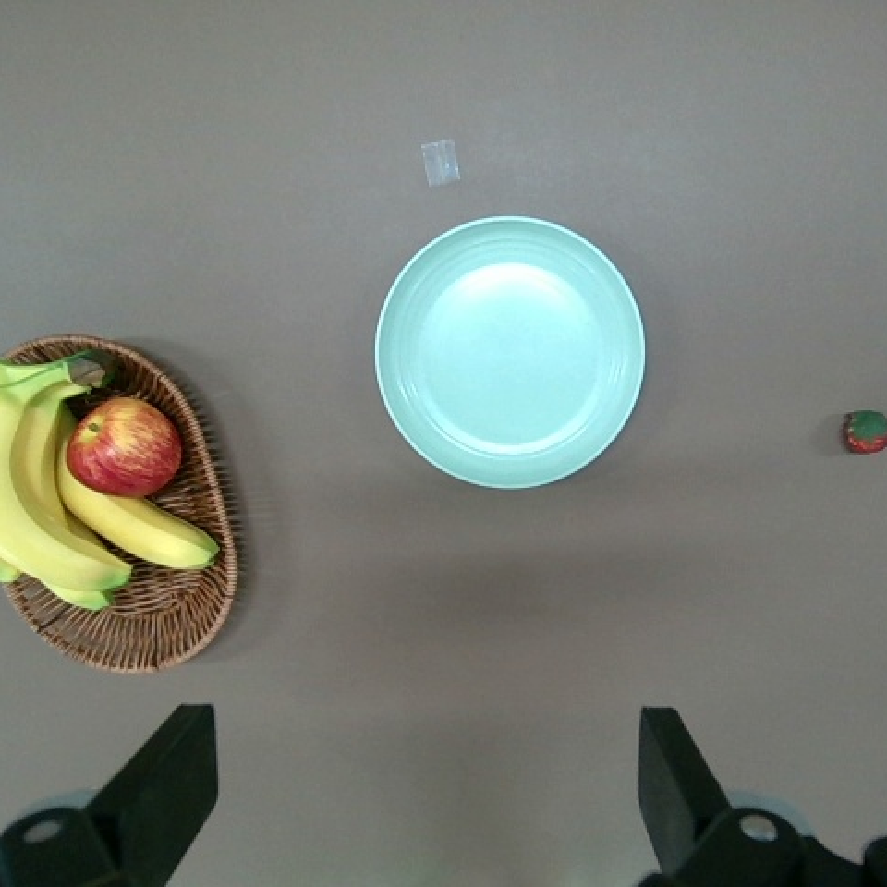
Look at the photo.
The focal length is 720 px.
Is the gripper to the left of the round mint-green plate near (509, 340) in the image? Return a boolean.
True
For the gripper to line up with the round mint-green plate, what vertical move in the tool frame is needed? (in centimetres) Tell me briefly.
Should be 11.2 centimetres up.
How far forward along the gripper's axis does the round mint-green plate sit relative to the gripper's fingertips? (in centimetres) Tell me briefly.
Around 38.6 centimetres forward.
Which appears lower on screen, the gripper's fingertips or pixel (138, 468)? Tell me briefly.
The gripper's fingertips are lower in the picture.
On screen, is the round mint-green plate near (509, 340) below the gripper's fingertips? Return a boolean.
False.
